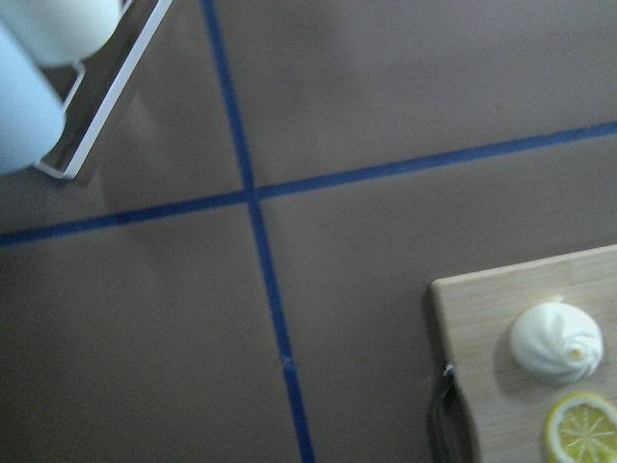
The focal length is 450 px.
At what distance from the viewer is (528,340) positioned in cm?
30.8

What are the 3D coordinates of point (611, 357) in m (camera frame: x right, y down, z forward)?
(0.225, 0.092, 0.331)

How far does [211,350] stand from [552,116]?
322 millimetres

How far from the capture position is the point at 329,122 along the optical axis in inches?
13.73

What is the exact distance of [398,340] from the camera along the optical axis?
0.347 m

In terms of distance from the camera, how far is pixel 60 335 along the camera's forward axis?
1.133 ft

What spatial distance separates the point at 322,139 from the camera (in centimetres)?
34.9

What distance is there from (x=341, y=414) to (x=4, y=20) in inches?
12.96

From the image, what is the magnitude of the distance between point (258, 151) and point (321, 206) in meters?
0.065

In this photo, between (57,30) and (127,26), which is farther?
(127,26)

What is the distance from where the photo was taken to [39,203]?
346 millimetres

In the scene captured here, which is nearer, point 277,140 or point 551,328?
point 551,328

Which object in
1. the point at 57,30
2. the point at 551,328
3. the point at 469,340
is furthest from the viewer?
the point at 469,340

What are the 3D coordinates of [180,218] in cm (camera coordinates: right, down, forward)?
(-9.9, -1.2, 34.7)

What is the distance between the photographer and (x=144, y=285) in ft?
1.136

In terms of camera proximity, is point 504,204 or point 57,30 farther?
point 504,204

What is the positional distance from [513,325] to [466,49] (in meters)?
0.214

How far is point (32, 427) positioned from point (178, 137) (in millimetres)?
251

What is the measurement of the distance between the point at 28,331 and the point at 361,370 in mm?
259

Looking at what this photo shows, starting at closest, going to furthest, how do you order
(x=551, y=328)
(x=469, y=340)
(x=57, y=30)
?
(x=57, y=30), (x=551, y=328), (x=469, y=340)

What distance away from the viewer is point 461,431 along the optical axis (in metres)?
0.345

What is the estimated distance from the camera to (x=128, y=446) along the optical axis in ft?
1.131

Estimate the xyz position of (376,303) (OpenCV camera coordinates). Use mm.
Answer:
(52, 54, 347)
